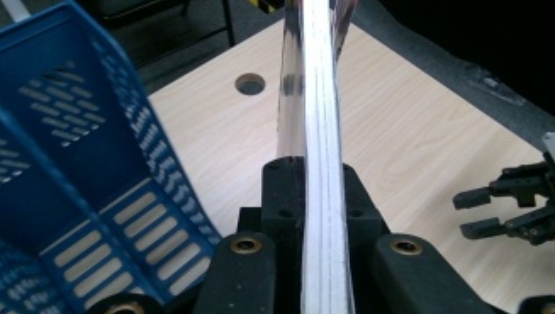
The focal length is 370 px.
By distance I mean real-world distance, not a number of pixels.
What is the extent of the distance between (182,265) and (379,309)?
40.9 cm

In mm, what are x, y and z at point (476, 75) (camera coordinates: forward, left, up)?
(1458, -779, 319)

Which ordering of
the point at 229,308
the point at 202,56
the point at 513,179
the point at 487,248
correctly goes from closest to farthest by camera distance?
1. the point at 229,308
2. the point at 513,179
3. the point at 487,248
4. the point at 202,56

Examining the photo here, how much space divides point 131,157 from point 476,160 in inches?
19.17

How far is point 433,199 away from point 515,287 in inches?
5.65

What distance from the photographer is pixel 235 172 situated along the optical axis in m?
0.521

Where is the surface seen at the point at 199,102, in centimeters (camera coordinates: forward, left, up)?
(58.6, 12.4, 8.6)

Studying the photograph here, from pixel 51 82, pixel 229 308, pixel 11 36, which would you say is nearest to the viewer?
pixel 229 308

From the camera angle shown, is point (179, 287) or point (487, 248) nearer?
point (179, 287)

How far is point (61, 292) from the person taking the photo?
1.378 feet

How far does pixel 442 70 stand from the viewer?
1.458m

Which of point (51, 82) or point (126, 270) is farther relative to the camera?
point (126, 270)

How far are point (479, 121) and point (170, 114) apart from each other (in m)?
0.490

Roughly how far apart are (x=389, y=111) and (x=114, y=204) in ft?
1.419

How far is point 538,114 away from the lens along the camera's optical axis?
137.2 centimetres

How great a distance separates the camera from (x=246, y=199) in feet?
1.637

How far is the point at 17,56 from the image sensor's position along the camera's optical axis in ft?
0.936

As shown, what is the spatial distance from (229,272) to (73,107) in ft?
1.127

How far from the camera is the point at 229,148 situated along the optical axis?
54.2 cm

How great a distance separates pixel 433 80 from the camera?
0.637 m

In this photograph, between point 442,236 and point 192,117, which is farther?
point 192,117

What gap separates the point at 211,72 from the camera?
2.044 ft

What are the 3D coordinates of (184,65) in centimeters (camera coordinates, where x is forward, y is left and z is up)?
(151.4, 38.1, 37.3)
